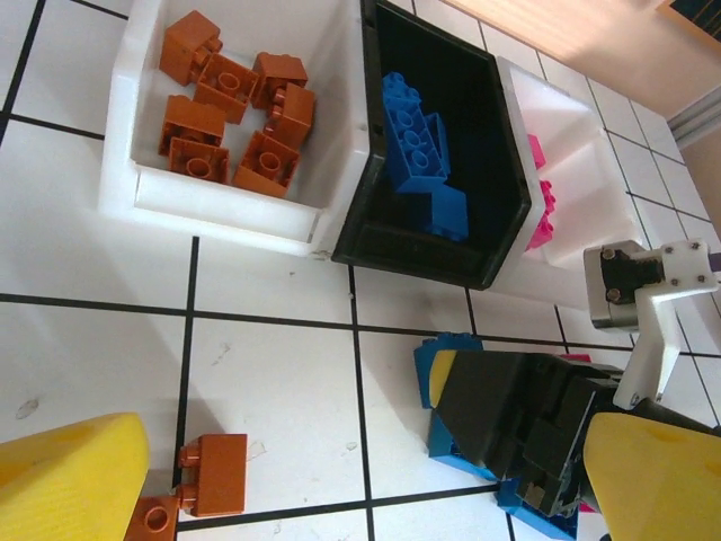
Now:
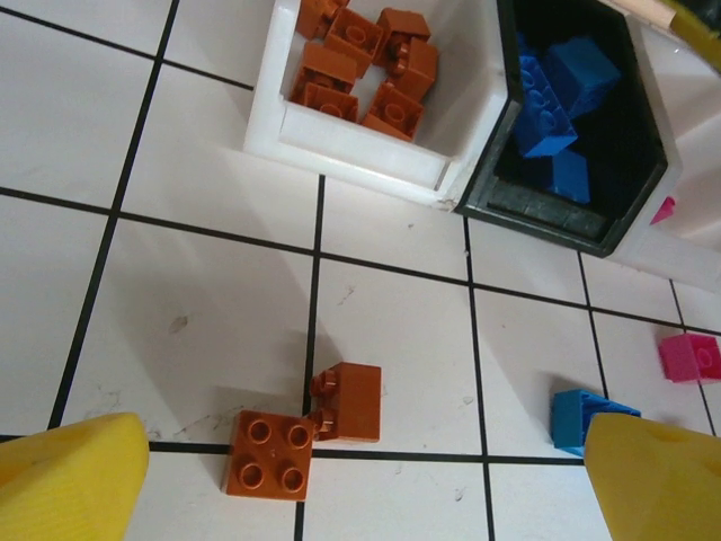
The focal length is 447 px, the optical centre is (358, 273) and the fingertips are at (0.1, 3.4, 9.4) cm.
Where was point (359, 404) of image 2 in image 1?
[221, 477]
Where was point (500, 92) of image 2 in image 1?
[363, 147]
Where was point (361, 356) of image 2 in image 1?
[237, 416]
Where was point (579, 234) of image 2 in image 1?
[456, 272]
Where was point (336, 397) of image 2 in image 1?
[200, 471]
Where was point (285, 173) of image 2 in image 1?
[151, 232]
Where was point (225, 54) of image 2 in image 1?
[88, 105]
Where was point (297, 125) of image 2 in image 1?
[155, 190]
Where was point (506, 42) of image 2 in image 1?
[371, 94]
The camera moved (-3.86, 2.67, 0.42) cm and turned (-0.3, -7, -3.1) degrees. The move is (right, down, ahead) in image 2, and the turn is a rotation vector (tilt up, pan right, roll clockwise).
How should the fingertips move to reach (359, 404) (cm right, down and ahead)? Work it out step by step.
In image 1: (221, 477)
Lens distortion: small
Without the rotation = (221, 477) rotated by (0.3, 7, 3.1) degrees = (269, 462)
Shift in x = 269 − 359 = -90 px
Pixels from centre = 269 − 358 = -89 px
Depth = (focal length × move right − pixels from centre × move ahead) / shift = (447 × (-3.86) − (-89) × 0.42) / (-90) = (-1725.42 − (-37.38)) / (-90) = -1688.04 / (-90) = 18.8 cm
Right of the camera = (x − centre x) × depth / focal length = (359 − 358) × 18.8 / 447 = 0.0 cm
Down from the camera = (y − centre y) × depth / focal length = (404 − 273) × 18.8 / 447 = 5.5 cm
From the fingertips = (right, down, depth) − fingertips = (0.0, 5.5, 18.8) − (0.1, 3.4, 9.4) = (-0.1, 2.1, 9.4) cm
If I closed now, would that point be between the fingertips? no
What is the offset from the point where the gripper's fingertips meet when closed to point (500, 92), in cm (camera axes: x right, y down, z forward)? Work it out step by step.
In image 1: (363, 147)
Lens distortion: small
Without the rotation = (363, 147) rotated by (0.3, 7, 3.1) degrees = (425, 145)
Shift in x = 425 − 500 = -75 px
Pixels from centre = 425 − 358 = 67 px
Depth = (focal length × move right − pixels from centre × move ahead) / shift = (447 × (-3.86) − 67 × 0.42) / (-75) = (-1725.42 − 28.14) / (-75) = -1753.56 / (-75) = 23.4 cm
Right of the camera = (x − centre x) × depth / focal length = (500 − 358) × 23.4 / 447 = 7.4 cm
Down from the camera = (y − centre y) × depth / focal length = (92 − 273) × 23.4 / 447 = -9.5 cm
From the fingertips = (right, down, depth) − fingertips = (7.4, -9.5, 23.4) − (0.1, 3.4, 9.4) = (7.3, -12.9, 14.0) cm
If I closed now, would that point be between the fingertips? no
